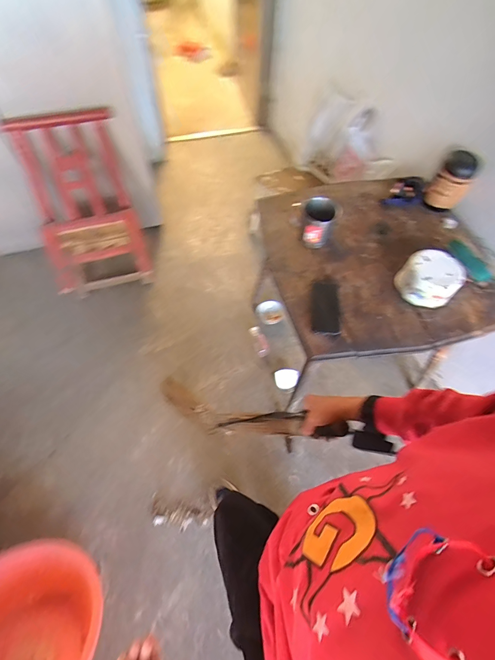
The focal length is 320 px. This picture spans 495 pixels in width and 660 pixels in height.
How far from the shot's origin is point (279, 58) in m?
2.078

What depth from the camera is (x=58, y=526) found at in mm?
1171

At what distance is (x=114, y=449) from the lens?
4.348 ft

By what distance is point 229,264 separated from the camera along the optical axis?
1.766m

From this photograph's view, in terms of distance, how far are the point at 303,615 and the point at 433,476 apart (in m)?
0.157

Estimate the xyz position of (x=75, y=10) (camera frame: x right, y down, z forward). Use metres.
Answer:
(-0.568, -1.053, 1.067)

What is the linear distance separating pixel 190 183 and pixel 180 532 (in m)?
1.956

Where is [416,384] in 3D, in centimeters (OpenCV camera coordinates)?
(74.7, 24.3, 143.1)

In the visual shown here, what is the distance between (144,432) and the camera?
1371 mm

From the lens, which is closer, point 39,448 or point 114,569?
point 114,569

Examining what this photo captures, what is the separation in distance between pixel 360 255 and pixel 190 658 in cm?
133.5

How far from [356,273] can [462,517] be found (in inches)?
31.91

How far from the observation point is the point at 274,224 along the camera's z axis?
3.282 ft

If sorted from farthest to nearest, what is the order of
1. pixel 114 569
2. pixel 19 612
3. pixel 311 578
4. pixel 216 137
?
pixel 216 137
pixel 114 569
pixel 19 612
pixel 311 578

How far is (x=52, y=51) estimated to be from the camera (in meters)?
1.134

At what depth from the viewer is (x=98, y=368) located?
4.816 feet

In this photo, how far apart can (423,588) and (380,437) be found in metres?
0.358

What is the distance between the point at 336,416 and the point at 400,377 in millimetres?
981

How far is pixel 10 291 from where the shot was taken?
1.691 meters

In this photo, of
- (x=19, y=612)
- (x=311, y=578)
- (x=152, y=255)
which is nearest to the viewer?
(x=311, y=578)

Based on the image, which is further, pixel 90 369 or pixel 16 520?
pixel 90 369

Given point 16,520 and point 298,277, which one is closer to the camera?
point 298,277

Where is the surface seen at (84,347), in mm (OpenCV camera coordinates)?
(-753, 81, 1496)
